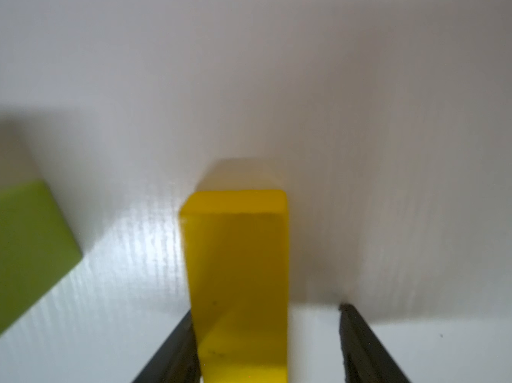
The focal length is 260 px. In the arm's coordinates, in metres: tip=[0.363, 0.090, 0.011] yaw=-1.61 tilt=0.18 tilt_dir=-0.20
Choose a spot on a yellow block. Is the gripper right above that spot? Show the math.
Yellow block: at (237, 260)
Spot straight below the gripper: (270, 322)
Gap right in the picture ≈ -0.010 m
Gap up in the picture ≈ 0.036 m
Picture right, in the arm's axes = (cos(yaw), sin(yaw)) = (cos(-1.61), sin(-1.61)) = (-0.039, -0.999)
Picture up, in the arm's axes = (-sin(yaw), cos(yaw)) = (0.999, -0.039)
Move = gap right * picture right + gap up * picture up = -0.010 * (-0.039, -0.999) + 0.036 * (0.999, -0.039) = (0.036, 0.009) m
Goal = tip + move = (0.363, 0.090) + (0.036, 0.009) = (0.399, 0.099) m
Length of the move = sqrt(0.036^2 + 0.009^2) = 0.037 m
Lined up (within 0.02 m)? 0.037 >= 0.02, so no
